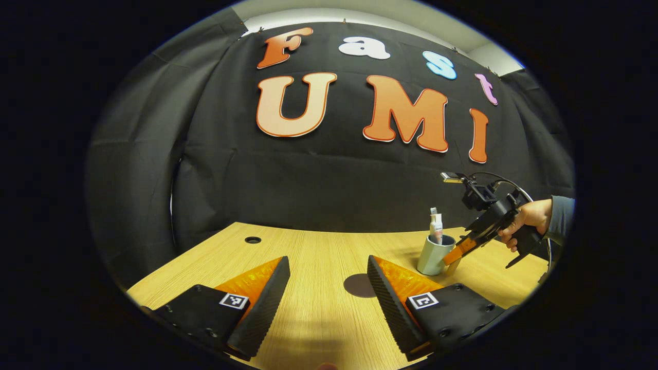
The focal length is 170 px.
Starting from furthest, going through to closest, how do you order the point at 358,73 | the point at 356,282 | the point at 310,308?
1. the point at 358,73
2. the point at 356,282
3. the point at 310,308

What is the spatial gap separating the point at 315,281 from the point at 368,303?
0.14 meters

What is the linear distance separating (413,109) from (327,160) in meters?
0.44

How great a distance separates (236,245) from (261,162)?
0.37 meters

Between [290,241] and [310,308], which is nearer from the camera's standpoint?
[310,308]

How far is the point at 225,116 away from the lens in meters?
0.51

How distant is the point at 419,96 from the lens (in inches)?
20.37

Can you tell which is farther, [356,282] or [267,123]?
[267,123]

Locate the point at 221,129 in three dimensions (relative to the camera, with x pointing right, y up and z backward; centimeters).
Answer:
(-43.4, 26.5, -51.0)

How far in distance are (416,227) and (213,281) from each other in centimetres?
79.9

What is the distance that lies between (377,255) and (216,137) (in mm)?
767

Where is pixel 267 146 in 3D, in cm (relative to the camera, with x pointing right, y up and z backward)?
(-24.2, 18.1, -59.0)

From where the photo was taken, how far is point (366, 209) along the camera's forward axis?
0.64 metres

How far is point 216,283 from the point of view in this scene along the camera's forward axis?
0.23m

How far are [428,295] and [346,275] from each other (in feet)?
1.15

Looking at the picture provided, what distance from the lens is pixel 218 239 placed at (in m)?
0.44

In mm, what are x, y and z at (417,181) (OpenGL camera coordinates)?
(375, 29, -614)

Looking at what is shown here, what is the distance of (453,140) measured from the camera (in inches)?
22.06

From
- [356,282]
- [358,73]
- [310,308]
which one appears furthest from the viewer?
[358,73]

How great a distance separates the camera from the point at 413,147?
58.2 centimetres

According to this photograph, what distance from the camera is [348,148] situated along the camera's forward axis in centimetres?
58.9

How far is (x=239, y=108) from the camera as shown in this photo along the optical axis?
55.4cm

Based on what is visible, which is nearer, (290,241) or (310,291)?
(310,291)
